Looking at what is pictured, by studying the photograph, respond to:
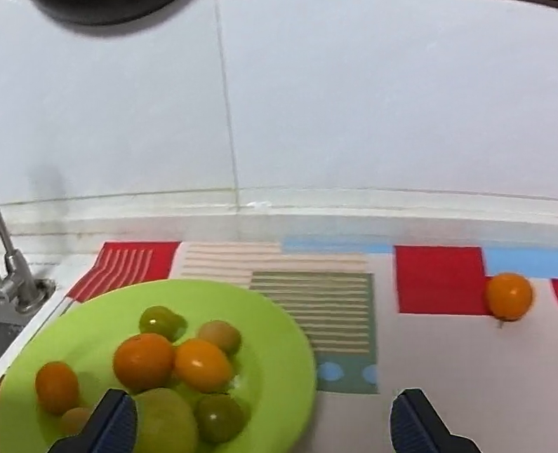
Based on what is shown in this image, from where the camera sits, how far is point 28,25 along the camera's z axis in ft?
1.184

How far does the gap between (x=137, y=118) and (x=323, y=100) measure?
180mm

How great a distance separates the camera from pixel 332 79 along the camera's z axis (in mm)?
363

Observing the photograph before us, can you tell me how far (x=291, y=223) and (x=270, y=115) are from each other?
0.105m

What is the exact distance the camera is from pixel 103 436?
8.6 centimetres

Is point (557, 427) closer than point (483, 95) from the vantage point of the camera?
Yes

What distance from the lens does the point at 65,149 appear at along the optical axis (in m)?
0.426

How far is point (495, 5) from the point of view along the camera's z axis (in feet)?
1.003

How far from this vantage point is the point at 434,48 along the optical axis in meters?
0.335

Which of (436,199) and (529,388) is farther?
(436,199)

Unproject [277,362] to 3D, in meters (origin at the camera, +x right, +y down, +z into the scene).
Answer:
(-0.001, 0.089, 0.274)

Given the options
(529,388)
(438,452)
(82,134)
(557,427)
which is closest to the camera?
(438,452)

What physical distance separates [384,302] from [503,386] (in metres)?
0.123

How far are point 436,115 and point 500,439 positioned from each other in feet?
0.889

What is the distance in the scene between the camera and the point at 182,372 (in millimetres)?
257

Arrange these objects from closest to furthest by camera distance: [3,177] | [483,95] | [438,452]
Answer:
[438,452]
[483,95]
[3,177]

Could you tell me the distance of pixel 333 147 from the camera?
39.2 cm

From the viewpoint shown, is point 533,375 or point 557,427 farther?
point 533,375

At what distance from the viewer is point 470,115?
35.6cm

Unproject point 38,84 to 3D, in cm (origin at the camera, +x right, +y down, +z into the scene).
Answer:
(-25.2, -15.8, 39.2)

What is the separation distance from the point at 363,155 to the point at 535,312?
0.209 meters

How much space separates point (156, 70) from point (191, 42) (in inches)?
1.73

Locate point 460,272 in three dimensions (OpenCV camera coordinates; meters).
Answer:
(0.163, 0.038, 0.362)
